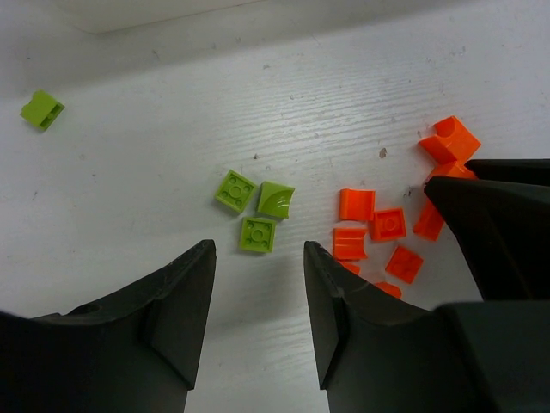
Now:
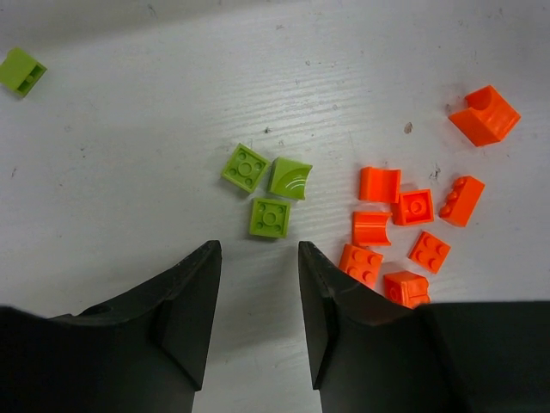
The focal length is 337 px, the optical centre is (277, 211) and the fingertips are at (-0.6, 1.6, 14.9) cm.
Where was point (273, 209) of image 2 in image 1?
[260, 227]
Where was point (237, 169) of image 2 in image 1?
[228, 192]
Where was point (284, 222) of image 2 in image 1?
[270, 238]
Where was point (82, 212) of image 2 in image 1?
[92, 231]
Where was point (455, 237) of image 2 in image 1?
[427, 250]
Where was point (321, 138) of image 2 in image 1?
[304, 163]
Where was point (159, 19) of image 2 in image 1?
[161, 62]
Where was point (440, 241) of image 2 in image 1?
[413, 254]
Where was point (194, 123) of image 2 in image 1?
[191, 151]
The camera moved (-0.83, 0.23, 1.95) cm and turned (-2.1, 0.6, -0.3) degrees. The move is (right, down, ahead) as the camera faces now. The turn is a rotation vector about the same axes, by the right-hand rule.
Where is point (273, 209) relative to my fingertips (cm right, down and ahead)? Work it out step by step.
Same point in image 1: (260, 227)
Lens distortion: small
Corrected for the turn = (260, 227) rotated by (2.1, -0.6, 0.3) degrees = (256, 215)
Shift in x = 256 − 273 = -17 px
Pixels from centre = 256 − 277 = -21 px
Depth = (focal length × move right − pixels from centre × move ahead) ÷ shift = (337 × (-0.83) − (-21) × 1.95) ÷ (-17) = (-279.71 − (-40.95)) ÷ (-17) = -238.76 ÷ (-17) = 14.0 cm
Right of the camera = (x − centre x) × depth ÷ focal length = (273 − 277) × 14.0 ÷ 337 = -0.2 cm
Down from the camera = (y − centre y) × depth ÷ focal length = (209 − 211) × 14.0 ÷ 337 = -0.1 cm
From the fingertips = (right, down, depth) − fingertips = (-0.2, -0.1, 14.0) − (-0.6, 1.6, 14.9) = (0.4, -1.7, -0.9) cm
Would the fingertips close on that exact spot? maybe
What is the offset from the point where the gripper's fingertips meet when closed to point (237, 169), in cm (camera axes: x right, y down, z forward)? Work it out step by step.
Same point in image 1: (228, 192)
Lens distortion: small
Corrected for the turn = (228, 192) rotated by (2.1, -0.6, 0.3) degrees = (224, 179)
Shift in x = 224 − 237 = -13 px
Pixels from centre = 224 − 277 = -53 px
Depth = (focal length × move right − pixels from centre × move ahead) ÷ shift = (337 × (-0.83) − (-53) × 1.95) ÷ (-13) = (-279.71 − (-103.35)) ÷ (-13) = -176.36 ÷ (-13) = 13.6 cm
Right of the camera = (x − centre x) × depth ÷ focal length = (237 − 277) × 13.6 ÷ 337 = -1.6 cm
Down from the camera = (y − centre y) × depth ÷ focal length = (169 − 211) × 13.6 ÷ 337 = -1.7 cm
From the fingertips = (right, down, depth) − fingertips = (-1.6, -1.7, 13.6) − (-0.6, 1.6, 14.9) = (-1.0, -3.3, -1.3) cm
Would the fingertips close on that exact spot? no
